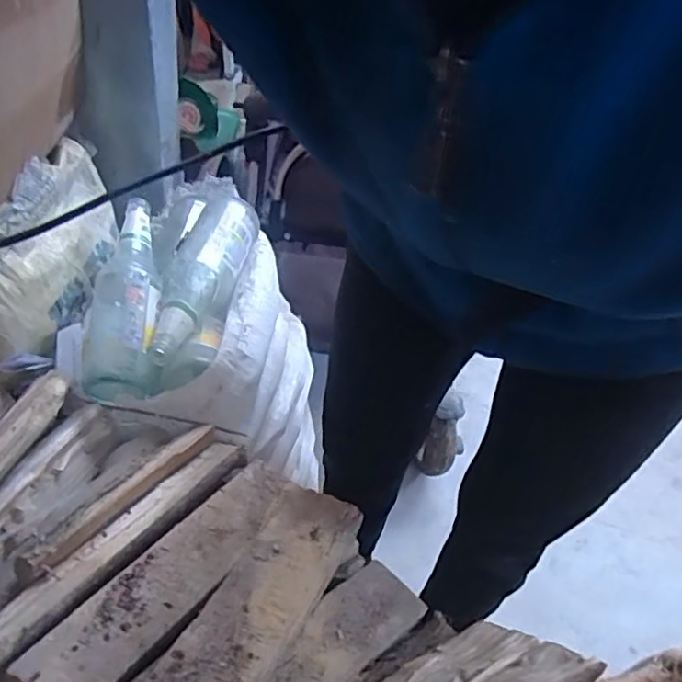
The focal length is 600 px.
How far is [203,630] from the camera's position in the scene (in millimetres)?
373

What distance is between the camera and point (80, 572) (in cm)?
42.8

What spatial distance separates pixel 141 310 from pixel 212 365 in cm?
9.4

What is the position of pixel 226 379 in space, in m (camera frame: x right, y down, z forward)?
(-0.118, 0.041, 0.606)

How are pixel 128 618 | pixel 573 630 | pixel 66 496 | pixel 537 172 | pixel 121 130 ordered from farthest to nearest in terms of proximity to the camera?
pixel 573 630 > pixel 121 130 > pixel 66 496 > pixel 128 618 > pixel 537 172

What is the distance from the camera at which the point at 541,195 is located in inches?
8.58

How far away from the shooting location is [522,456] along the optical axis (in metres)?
0.774

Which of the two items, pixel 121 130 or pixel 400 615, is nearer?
pixel 400 615

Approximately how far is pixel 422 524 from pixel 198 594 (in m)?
0.833

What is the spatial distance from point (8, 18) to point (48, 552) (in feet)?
1.459

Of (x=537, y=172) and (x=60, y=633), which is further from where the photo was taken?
(x=60, y=633)

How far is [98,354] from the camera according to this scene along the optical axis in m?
0.622

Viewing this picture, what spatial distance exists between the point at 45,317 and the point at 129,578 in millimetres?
324

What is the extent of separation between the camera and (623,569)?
1185 mm

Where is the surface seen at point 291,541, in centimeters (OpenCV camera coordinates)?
(-3.9, 16.0, 45.6)

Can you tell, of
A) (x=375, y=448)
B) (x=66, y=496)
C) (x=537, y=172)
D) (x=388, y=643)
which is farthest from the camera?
(x=375, y=448)

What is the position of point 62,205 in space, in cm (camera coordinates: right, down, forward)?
(-31.7, -14.9, 68.2)

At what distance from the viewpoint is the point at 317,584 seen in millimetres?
439

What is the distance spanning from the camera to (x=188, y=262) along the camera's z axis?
66.6cm

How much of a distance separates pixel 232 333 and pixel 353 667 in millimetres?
347

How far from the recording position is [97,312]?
641 mm

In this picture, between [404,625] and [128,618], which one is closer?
[128,618]

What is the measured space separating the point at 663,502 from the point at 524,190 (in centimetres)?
130.5
